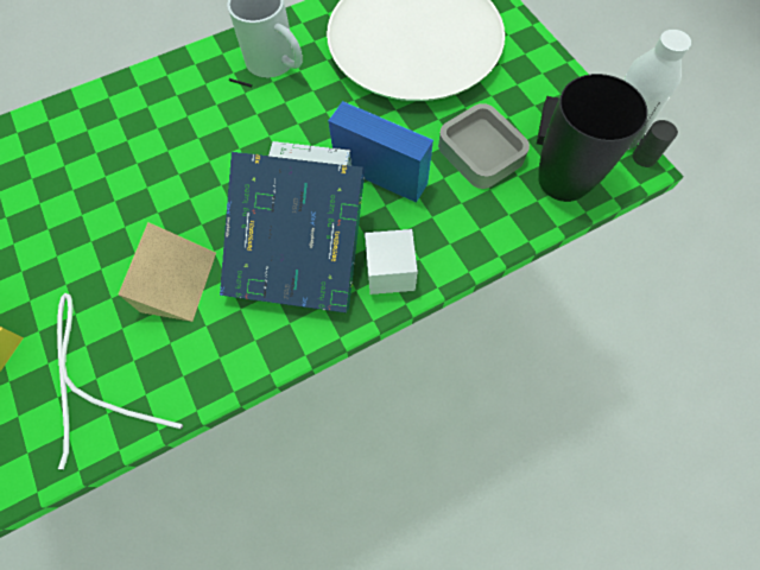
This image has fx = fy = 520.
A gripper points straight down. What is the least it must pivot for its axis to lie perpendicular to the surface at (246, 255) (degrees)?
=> 31
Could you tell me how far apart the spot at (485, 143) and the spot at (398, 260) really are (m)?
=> 0.217
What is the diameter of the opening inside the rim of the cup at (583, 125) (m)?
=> 0.083
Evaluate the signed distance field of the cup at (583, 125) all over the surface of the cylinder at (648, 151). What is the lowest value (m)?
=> 0.054
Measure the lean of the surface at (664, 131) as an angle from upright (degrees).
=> 90
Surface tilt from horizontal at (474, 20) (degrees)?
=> 20
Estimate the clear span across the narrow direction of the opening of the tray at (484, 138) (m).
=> 0.066
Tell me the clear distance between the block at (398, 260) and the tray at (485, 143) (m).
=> 0.117
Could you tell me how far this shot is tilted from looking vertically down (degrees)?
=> 23
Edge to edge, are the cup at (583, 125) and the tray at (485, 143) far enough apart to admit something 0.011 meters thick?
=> Yes
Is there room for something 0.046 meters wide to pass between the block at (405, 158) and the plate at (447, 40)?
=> Yes
